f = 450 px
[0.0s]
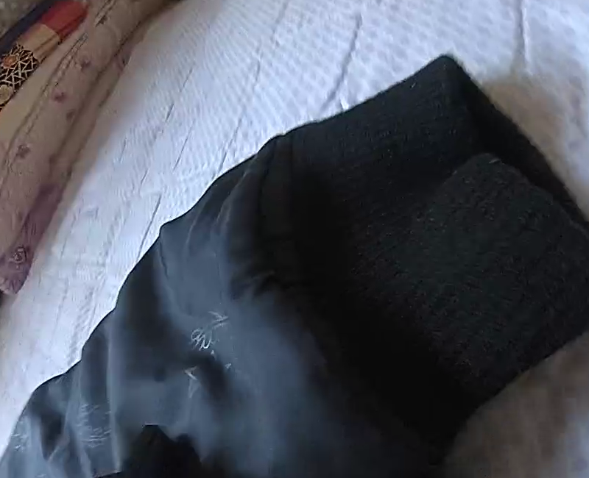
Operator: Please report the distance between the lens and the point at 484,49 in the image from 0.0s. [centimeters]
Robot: 15.0 centimeters
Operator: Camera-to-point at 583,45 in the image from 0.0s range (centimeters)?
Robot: 12.5 centimeters
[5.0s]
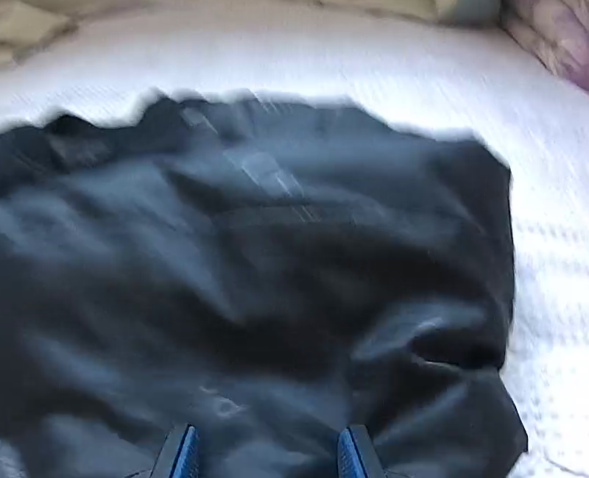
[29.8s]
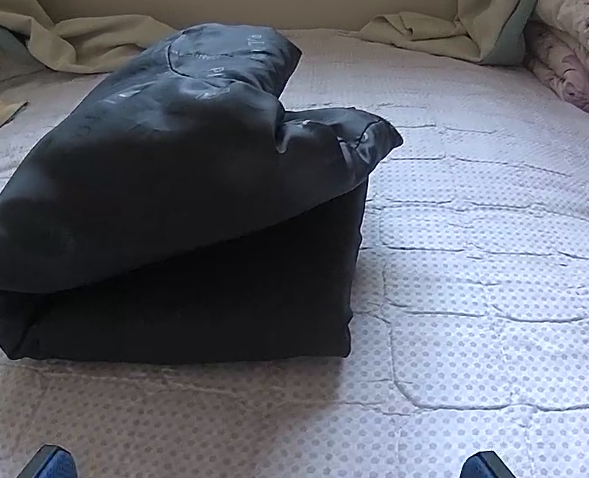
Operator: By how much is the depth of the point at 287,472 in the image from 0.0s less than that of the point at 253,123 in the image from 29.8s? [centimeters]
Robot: 9.6 centimeters
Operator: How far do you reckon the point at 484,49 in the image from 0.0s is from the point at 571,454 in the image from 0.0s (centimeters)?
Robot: 13.8 centimeters
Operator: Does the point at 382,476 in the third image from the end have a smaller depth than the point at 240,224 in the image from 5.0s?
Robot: yes
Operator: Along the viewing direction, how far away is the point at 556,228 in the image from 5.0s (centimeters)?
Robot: 24.6 centimeters
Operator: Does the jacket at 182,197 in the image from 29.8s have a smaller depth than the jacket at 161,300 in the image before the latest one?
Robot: no
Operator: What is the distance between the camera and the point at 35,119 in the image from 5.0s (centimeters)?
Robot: 41.6 centimeters
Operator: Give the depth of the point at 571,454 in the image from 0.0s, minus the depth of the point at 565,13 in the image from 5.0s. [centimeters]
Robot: -34.6 centimeters
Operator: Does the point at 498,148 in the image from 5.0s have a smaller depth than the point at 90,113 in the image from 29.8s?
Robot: no
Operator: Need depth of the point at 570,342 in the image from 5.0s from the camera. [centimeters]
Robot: 18.9 centimeters
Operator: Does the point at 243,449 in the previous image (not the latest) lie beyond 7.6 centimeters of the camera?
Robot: yes
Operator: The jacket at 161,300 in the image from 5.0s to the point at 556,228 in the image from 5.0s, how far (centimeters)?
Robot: 22.8 centimeters
